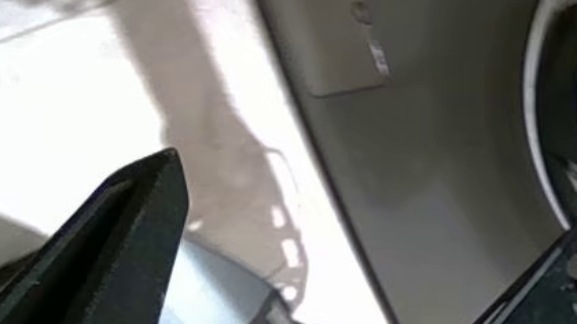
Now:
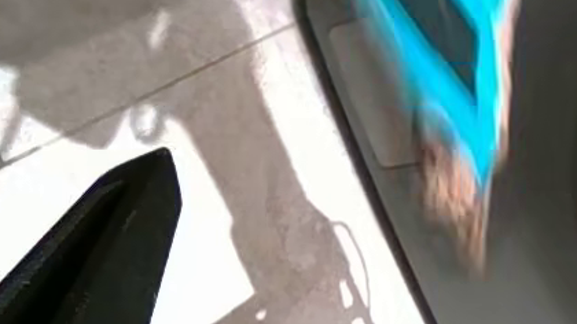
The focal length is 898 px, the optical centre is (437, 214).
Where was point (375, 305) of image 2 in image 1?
[305, 227]
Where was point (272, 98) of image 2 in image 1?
[211, 25]
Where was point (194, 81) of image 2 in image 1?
[134, 1]
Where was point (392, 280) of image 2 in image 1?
[320, 202]
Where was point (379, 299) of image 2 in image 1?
[308, 221]
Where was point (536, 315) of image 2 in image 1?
[456, 239]
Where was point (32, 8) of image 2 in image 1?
out of view
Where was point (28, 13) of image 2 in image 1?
out of view
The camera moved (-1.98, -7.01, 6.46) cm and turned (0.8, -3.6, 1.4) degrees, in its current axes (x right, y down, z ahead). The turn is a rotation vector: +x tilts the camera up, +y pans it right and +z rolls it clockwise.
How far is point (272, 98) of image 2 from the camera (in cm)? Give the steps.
Match in image 1: (211, 25)
Lens distortion: small
Corrected for the turn = (211, 25) rotated by (-0.8, 3.6, -1.4) degrees = (266, 45)
Disparity in y = 45 - 98 = -53 px
Pixels from centre = 45 - 214 = -169 px
Depth = (focal length × move down - pixels from centre × move ahead) / disparity = (898 × (-7.01) - (-169) × 6.46) / (-53) = (-6294.98 - (-1091.74)) / (-53) = -5203.24 / (-53) = 98.2 cm
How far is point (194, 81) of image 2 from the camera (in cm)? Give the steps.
Match in image 1: (134, 1)
Lens distortion: small
Corrected for the turn = (134, 1) rotated by (-0.8, 3.6, -1.4) degrees = (192, 25)
Disparity in y = 25 - 81 = -56 px
Pixels from centre = 25 - 214 = -189 px
Depth = (focal length × move down - pixels from centre × move ahead) / disparity = (898 × (-7.01) - (-189) × 6.46) / (-56) = (-6294.98 - (-1220.94)) / (-56) = -5074.04 / (-56) = 90.6 cm
